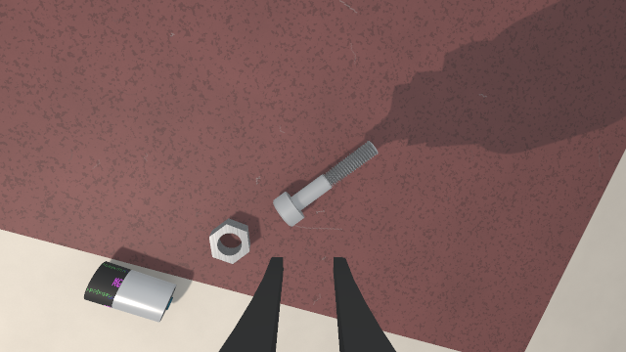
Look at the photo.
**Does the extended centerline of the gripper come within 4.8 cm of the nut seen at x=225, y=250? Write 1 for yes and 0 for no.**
0

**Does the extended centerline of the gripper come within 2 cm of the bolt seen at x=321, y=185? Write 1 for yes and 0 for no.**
1

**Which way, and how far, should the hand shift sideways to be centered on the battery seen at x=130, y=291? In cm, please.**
It's 11.7 cm to the left.

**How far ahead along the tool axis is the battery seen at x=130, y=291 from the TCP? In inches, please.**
Looks like 1.8 in.

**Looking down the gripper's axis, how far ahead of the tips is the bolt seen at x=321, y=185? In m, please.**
Roughly 0.086 m ahead of the tips.

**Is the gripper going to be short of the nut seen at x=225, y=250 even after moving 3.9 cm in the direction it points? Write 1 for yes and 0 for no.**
1

